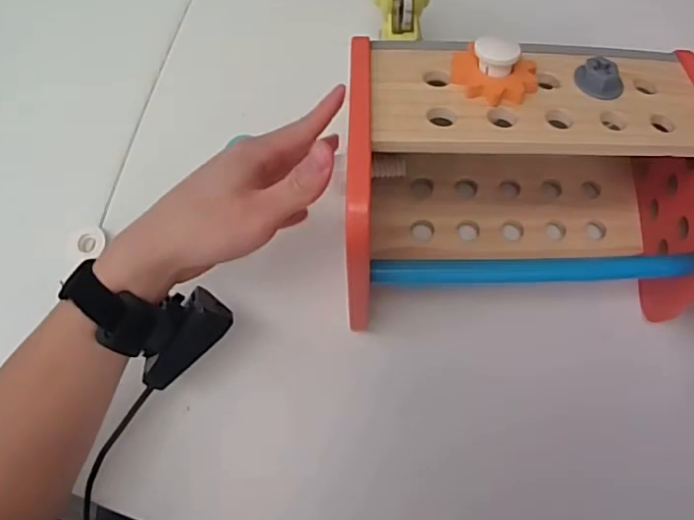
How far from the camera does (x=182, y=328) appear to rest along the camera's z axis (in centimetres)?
37.1

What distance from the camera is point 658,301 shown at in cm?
43.6

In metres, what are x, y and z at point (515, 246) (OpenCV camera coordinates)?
(0.130, -0.008, 0.454)

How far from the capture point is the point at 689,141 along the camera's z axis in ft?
1.059

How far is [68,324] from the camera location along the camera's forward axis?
32.4 centimetres

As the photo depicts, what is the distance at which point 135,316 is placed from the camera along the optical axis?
1.106ft

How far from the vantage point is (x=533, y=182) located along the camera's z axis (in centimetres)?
46.6

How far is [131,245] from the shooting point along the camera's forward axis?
0.329 metres

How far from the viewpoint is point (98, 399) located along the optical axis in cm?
34.5

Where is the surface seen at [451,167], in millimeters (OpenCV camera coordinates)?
(83, -72, 469)

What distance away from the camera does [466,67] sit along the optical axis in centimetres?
34.4

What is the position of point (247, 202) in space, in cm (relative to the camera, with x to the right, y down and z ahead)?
(-5.5, -3.2, 33.2)
